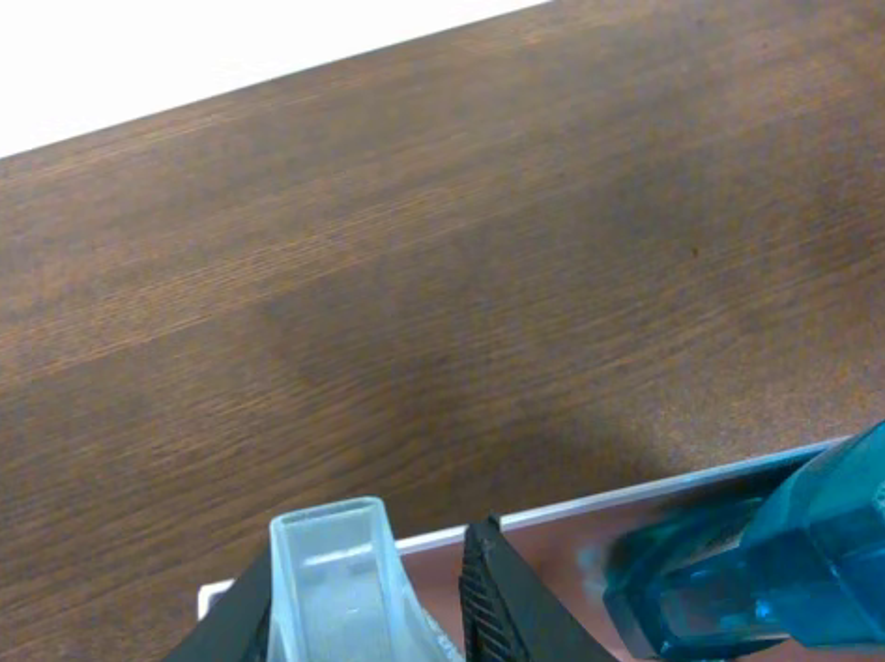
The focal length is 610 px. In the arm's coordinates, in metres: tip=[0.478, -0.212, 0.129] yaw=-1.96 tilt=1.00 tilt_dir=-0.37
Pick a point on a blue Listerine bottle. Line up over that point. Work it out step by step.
Blue Listerine bottle: pixel (842, 561)
Going straight down, the gripper lands at: (402, 634)
Gap right in the picture ≈ 0.079 m
Gap up in the picture ≈ 0.001 m
Picture right, in the arm's axes = (cos(yaw), sin(yaw)) = (cos(-1.96), sin(-1.96)) = (-0.379, -0.925)
Picture up, in the arm's axes = (-sin(yaw), cos(yaw)) = (0.925, -0.379)
Move = gap right × picture right + gap up × picture up = 0.079 × (-0.379, -0.925) + 0.001 × (0.925, -0.379) = (-0.029, -0.073) m
New position = tip + move = (0.478, -0.212) + (-0.029, -0.073) = (0.449, -0.285) m
Length of the move = √((-0.029)² + (-0.073)²) = 0.079 m
Already lined up (within 0.02 m)? 0.079 ≥ 0.02, so no
